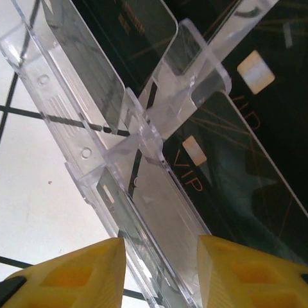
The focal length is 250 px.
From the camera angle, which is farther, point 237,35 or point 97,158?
point 97,158

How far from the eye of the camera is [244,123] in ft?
0.25

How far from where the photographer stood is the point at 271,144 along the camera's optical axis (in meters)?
0.08

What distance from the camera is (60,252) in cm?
16.6

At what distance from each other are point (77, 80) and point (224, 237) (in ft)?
0.46

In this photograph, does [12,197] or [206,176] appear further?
[12,197]

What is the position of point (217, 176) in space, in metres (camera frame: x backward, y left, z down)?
(-0.094, -0.023, 0.008)

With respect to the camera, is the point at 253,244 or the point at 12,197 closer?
the point at 253,244

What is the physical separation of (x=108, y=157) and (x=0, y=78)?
10.0cm

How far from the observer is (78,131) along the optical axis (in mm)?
174

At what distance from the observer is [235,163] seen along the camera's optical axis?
0.276ft

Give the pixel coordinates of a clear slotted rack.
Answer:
(78, 122)

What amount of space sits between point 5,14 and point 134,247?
192mm

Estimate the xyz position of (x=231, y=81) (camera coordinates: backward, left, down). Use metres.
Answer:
(-0.085, -0.026, -0.024)

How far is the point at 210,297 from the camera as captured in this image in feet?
0.24

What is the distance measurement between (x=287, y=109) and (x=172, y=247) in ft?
0.35

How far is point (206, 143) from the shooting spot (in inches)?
3.60

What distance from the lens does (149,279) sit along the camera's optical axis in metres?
0.16
